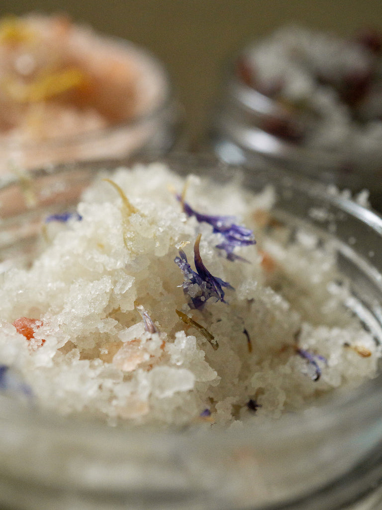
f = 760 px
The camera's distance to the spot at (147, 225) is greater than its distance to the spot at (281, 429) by 1 in.
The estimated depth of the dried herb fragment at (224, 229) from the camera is 5 in.
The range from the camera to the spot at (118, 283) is 4 in.
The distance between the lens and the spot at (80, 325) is 4 in.
